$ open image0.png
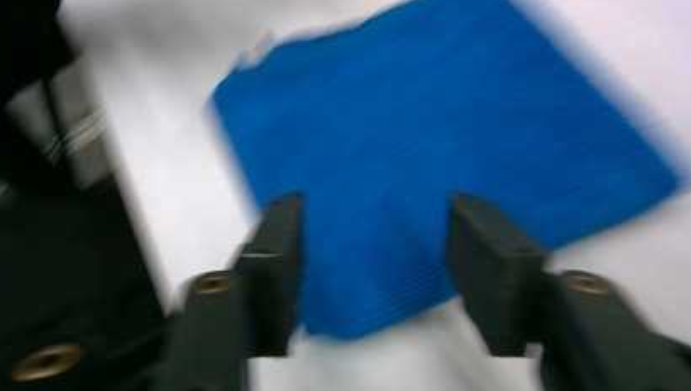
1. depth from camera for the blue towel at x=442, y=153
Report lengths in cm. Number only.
16.4
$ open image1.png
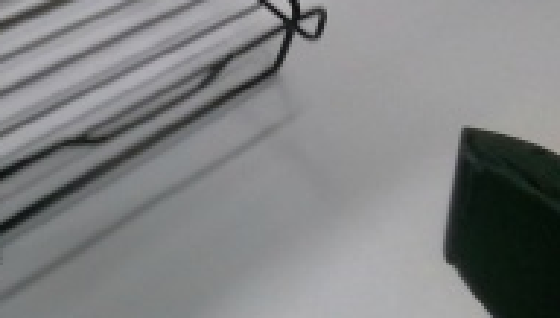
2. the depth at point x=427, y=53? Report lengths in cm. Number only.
35.7
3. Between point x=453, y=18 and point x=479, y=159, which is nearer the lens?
point x=479, y=159
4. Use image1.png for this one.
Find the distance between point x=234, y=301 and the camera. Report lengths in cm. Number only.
24.2
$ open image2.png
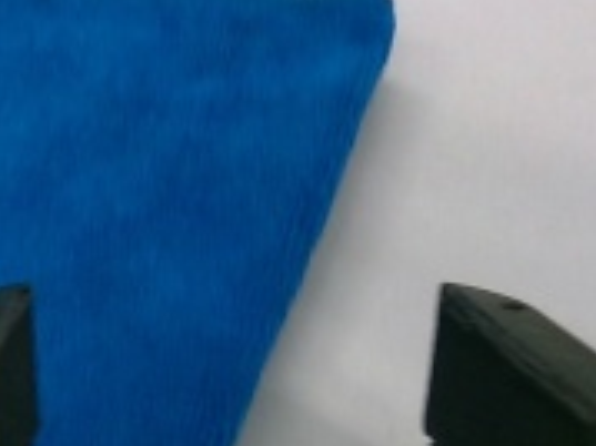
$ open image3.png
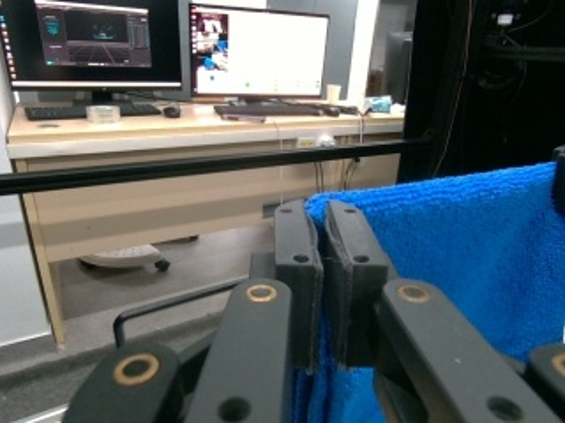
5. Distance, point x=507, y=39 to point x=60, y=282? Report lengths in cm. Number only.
196.5
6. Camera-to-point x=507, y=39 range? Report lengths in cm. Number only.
127.7
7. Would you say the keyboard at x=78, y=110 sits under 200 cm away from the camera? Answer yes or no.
Yes
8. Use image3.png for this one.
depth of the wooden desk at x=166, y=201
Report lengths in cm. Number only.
134.9
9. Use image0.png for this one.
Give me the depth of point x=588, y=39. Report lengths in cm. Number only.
19.1
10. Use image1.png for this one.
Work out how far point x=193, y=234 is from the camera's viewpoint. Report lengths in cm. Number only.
25.6
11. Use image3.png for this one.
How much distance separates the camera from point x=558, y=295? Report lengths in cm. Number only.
18.3
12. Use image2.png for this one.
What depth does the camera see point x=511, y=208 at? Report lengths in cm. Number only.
17.0
